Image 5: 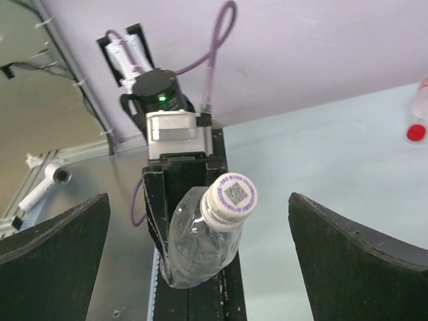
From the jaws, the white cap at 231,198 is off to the right as seen in the photo.
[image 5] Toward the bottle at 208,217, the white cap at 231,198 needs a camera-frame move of 1.4 cm left, 1.4 cm down and 1.1 cm forward.
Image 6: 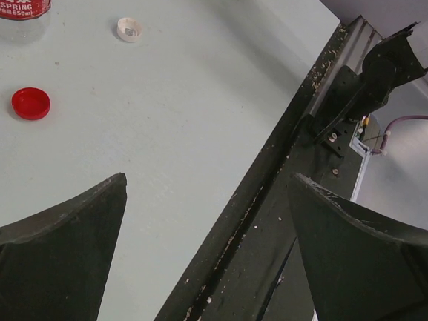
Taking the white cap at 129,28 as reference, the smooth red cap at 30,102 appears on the left side in the photo.
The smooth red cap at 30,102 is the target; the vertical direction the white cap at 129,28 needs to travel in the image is down.
